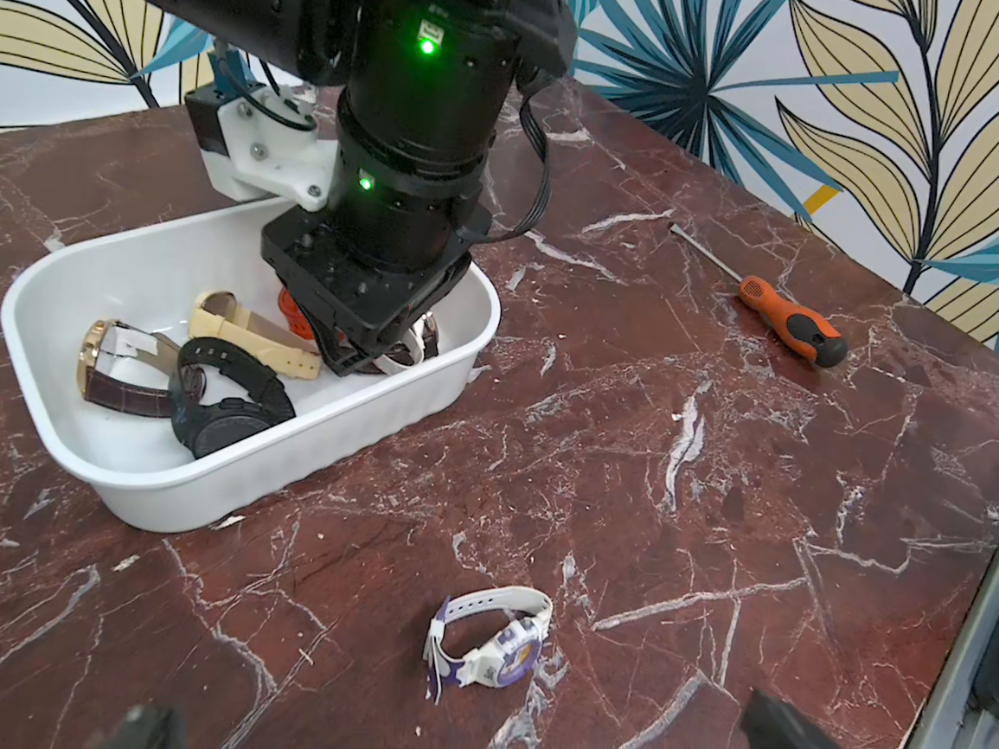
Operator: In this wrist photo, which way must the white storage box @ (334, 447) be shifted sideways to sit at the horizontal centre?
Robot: Right
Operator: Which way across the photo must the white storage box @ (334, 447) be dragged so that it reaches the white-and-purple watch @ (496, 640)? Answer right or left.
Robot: Right
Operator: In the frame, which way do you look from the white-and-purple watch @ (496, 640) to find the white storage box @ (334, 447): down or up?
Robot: Up
